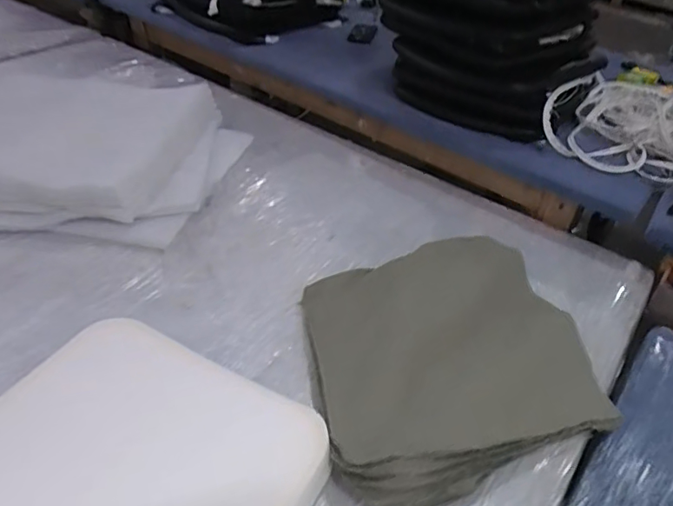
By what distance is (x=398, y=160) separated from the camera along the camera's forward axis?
1.415 meters

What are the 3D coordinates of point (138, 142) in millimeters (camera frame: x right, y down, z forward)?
(-460, -260, 1256)

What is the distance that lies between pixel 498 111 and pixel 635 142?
337 mm

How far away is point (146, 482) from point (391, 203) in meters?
0.757

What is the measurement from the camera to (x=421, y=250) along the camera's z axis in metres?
1.040

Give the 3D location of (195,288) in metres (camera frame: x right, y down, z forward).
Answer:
(-0.268, 0.067, 1.027)

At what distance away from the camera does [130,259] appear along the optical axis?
1.071 meters

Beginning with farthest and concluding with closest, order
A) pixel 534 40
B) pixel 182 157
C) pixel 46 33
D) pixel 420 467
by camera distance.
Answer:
pixel 46 33
pixel 182 157
pixel 534 40
pixel 420 467

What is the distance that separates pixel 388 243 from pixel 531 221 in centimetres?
37.3

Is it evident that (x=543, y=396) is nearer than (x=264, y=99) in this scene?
Yes

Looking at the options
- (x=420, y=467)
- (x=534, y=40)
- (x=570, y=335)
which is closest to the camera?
(x=420, y=467)

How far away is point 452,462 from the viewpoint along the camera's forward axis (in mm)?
678

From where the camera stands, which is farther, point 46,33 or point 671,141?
point 46,33

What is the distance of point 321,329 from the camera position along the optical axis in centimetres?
90.8

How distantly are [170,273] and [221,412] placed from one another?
0.383m

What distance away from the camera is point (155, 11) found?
1.791 metres

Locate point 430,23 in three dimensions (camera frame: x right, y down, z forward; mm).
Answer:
(214, -519, 1165)

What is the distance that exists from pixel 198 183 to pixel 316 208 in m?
0.276

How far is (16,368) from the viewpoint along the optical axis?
2.895 ft

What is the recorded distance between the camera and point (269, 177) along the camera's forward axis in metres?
1.321

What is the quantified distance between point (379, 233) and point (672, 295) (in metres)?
0.641

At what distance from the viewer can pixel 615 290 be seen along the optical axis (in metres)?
1.039

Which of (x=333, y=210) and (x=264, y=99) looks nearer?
(x=333, y=210)
